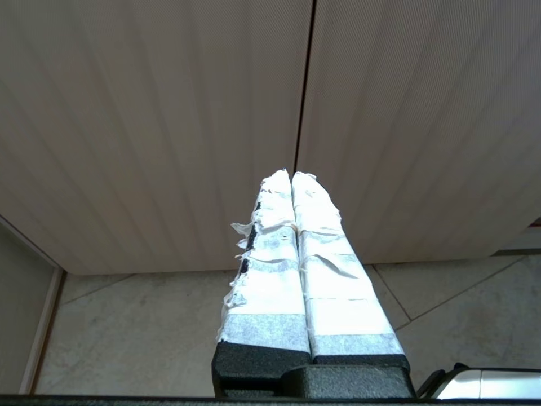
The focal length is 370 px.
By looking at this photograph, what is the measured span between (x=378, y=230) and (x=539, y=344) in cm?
40.5

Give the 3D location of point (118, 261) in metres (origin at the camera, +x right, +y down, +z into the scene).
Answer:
(-0.275, 0.107, 0.651)

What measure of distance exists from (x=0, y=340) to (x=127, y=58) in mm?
527

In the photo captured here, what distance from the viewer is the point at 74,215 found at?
51.0 centimetres

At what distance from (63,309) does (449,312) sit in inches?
30.04

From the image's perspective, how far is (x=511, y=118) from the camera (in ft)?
1.311

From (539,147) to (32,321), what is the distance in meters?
0.829

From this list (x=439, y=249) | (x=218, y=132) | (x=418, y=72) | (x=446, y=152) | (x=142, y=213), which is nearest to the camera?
(x=418, y=72)

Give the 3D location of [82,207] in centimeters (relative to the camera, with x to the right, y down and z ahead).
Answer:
(-25.9, 0.6, 49.4)

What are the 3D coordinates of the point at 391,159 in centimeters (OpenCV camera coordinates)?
(14.6, -5.2, 44.8)

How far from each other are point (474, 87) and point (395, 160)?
4.63 inches

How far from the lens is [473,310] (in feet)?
2.393

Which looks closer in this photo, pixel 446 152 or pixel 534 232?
pixel 446 152

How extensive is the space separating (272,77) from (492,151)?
294mm

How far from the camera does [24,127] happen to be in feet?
1.191

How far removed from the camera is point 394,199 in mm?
527

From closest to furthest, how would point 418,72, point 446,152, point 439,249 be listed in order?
point 418,72, point 446,152, point 439,249

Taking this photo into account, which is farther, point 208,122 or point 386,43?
point 208,122

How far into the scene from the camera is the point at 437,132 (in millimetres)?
410

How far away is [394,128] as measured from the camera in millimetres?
401

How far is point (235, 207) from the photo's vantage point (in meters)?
0.515

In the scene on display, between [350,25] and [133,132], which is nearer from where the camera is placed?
[350,25]

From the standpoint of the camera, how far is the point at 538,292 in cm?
75.3
